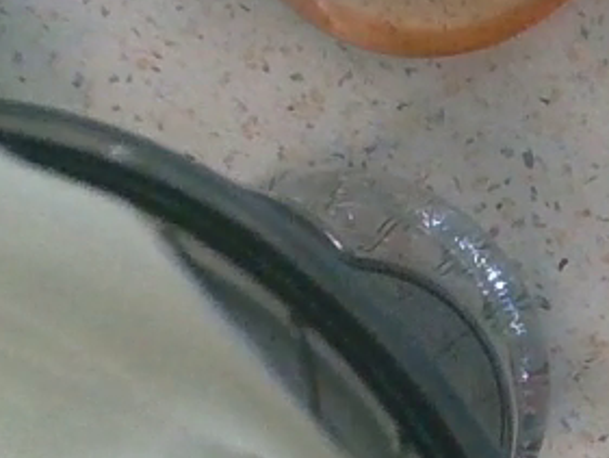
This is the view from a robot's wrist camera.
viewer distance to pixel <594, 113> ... 0.22 m.
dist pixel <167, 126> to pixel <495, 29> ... 0.09 m.
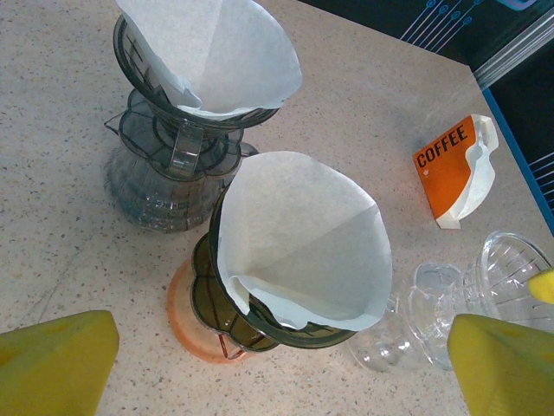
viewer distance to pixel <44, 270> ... 0.27 m.
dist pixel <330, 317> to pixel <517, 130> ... 0.84 m.
